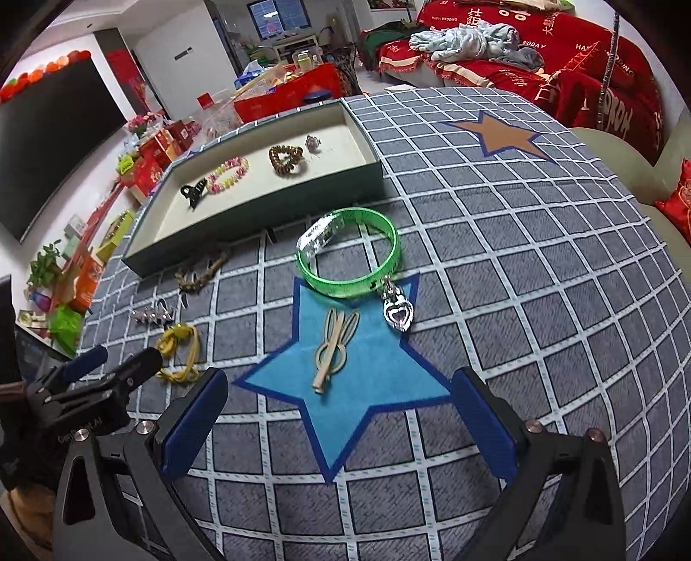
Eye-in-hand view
spatial distance the blue star at column 345, row 388 to the thin wooden hairpin at column 332, row 353 ... 0.9 in
the thin wooden hairpin depth from viewpoint ... 6.1 in
width (the silver heart pendant) ... 0.7 in
